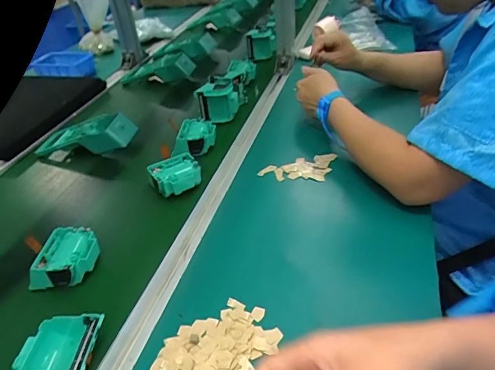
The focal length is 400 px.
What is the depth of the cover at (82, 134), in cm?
77.6
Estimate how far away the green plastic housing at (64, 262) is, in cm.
51.0
